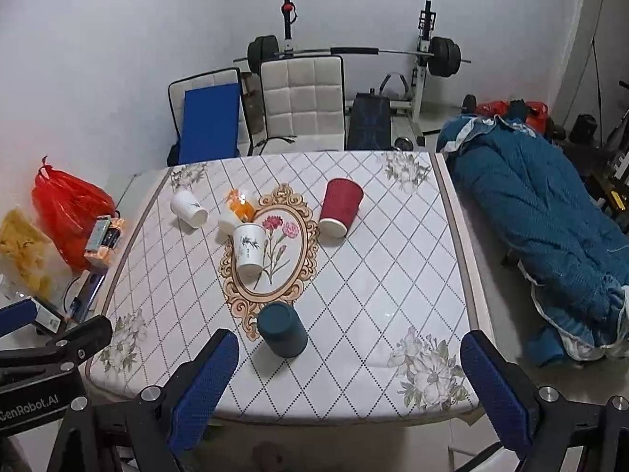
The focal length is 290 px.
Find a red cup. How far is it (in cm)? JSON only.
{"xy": [344, 196], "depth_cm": 60.7}
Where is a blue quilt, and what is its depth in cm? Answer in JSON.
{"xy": [584, 270], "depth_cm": 85.2}
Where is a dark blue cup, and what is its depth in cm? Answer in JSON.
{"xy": [278, 323], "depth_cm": 40.7}
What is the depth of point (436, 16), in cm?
162.0
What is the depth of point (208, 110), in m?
1.13
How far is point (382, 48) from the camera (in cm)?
188.4
